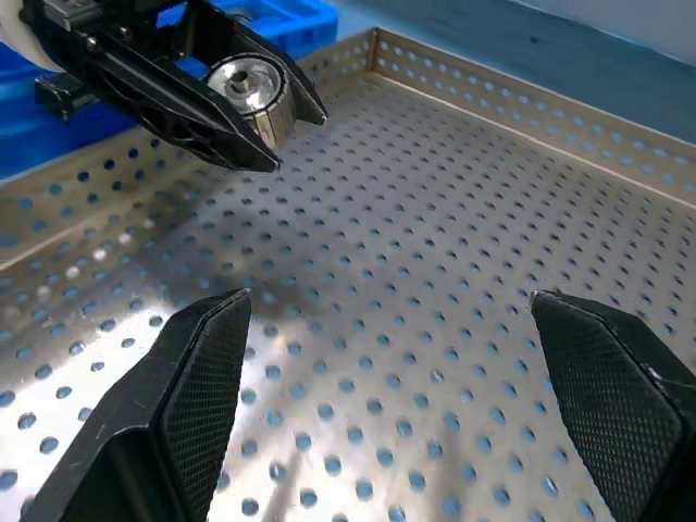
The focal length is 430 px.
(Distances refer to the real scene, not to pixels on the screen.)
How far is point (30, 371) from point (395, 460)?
0.509 feet

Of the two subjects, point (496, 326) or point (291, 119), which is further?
point (496, 326)

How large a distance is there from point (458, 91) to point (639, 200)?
0.548ft

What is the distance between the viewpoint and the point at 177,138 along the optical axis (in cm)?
16.2

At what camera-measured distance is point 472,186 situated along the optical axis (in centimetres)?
29.9

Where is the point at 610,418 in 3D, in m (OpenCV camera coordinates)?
(0.046, 0.027, 0.072)

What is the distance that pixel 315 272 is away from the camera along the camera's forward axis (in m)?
0.231

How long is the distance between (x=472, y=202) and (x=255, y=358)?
0.582 ft

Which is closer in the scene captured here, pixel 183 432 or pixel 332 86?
pixel 183 432

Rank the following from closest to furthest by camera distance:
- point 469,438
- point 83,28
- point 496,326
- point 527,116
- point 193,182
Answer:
point 83,28 < point 469,438 < point 496,326 < point 193,182 < point 527,116

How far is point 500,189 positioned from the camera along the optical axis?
0.981 feet

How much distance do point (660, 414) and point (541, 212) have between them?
0.811ft

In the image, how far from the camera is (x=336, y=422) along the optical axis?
0.179m

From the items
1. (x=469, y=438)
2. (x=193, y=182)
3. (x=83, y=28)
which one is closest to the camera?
(x=83, y=28)

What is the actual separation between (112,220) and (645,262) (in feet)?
1.047

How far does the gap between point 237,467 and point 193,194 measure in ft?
0.537

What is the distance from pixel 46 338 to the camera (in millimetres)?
187

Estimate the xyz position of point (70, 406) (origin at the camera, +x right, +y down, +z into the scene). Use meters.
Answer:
(-0.108, 0.059, 0.169)

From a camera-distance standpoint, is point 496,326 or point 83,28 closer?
point 83,28

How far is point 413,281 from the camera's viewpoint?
0.233 m

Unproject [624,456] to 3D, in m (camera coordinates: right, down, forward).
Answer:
(0.046, 0.032, 0.068)

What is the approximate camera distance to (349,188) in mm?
281

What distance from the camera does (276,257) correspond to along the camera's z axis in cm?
23.5
